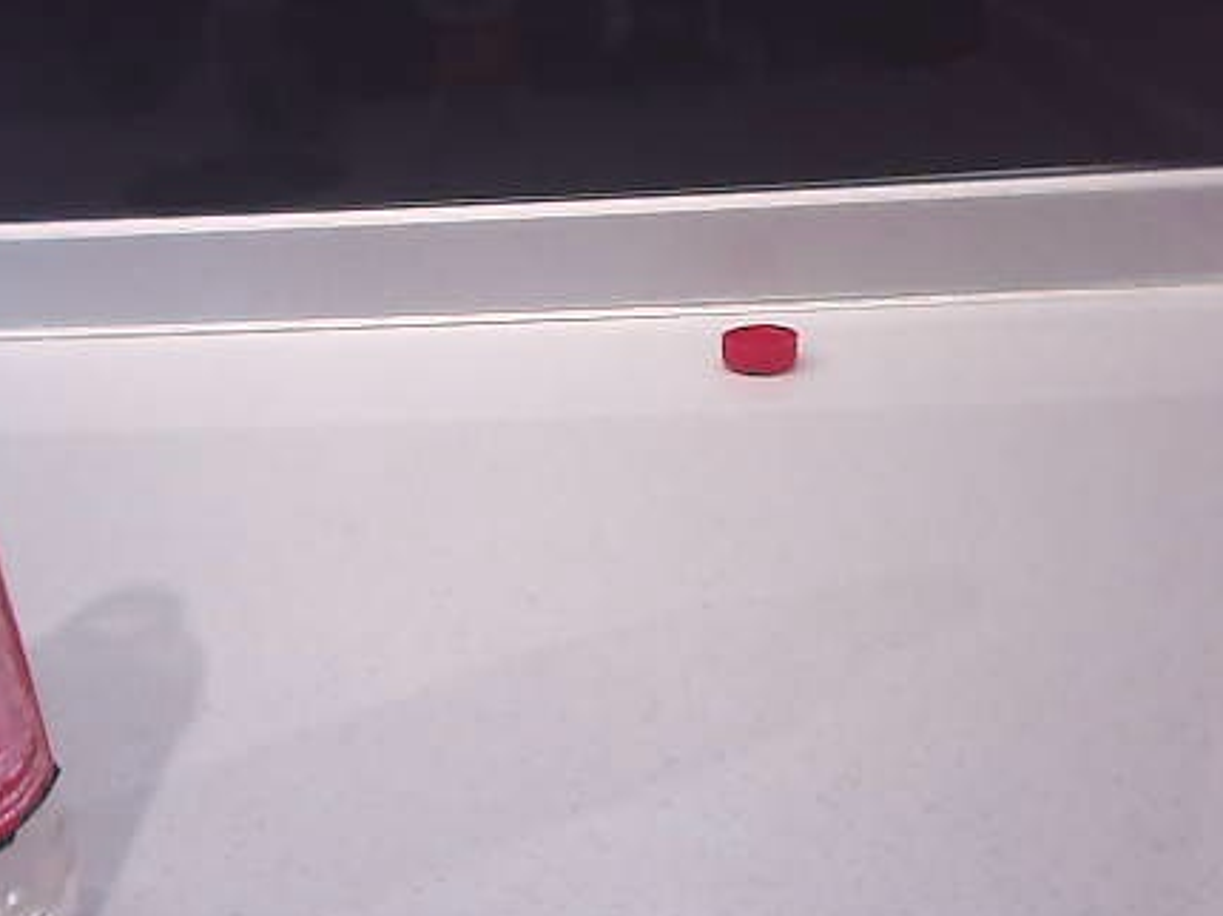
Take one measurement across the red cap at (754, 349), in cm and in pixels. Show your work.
Physical size ≈ 3.2 cm
Edge pixels: (723, 349), (797, 349)
Apparent size = 797 − 723 = 74 px
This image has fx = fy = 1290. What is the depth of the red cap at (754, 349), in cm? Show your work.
Depth = focal length × physical size / apparent size = 1290 × 3.2 / 74 = 55.8 cm
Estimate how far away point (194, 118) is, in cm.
63.7
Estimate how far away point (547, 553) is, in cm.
41.9
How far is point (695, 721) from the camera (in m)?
0.329
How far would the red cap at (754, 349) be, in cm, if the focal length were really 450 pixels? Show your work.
Depth = focal length × physical size / apparent size = 450 × 3.2 / 74 = 19.5 cm
